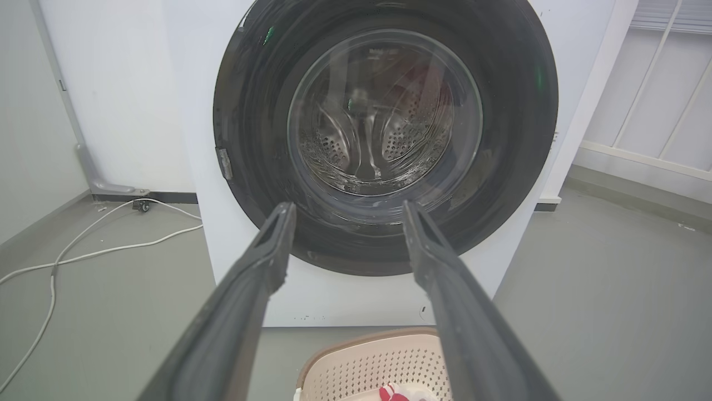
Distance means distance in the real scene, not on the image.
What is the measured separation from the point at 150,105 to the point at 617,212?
6.644 feet

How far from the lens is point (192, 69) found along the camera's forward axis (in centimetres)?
36.6

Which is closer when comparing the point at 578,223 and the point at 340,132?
the point at 340,132

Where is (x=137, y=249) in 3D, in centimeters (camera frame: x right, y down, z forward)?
(-69.9, 18.8, 86.7)

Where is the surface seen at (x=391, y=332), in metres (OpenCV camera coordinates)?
(0.069, 0.256, 0.496)

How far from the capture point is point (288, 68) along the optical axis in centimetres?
36.3

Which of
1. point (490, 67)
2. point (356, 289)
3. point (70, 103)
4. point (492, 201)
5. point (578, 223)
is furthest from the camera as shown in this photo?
point (578, 223)

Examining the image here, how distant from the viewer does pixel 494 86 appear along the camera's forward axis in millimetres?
375

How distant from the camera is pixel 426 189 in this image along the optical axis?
20.06 inches

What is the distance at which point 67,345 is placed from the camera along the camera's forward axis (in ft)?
1.889

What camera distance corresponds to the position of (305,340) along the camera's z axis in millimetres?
619

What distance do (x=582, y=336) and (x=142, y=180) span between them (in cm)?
152.4

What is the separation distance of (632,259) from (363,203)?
111.2 cm

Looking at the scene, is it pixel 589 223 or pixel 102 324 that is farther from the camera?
pixel 589 223

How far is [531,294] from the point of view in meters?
0.793

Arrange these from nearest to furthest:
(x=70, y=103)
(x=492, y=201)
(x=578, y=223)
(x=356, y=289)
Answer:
(x=492, y=201) < (x=356, y=289) < (x=70, y=103) < (x=578, y=223)

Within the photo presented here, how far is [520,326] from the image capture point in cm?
69.7

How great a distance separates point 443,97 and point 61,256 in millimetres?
1171

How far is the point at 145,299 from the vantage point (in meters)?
0.700

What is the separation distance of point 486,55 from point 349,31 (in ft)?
0.599

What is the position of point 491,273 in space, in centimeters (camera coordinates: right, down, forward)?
(29.4, 17.3, 57.7)

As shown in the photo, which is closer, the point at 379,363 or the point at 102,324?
the point at 379,363

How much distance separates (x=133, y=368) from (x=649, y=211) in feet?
6.946
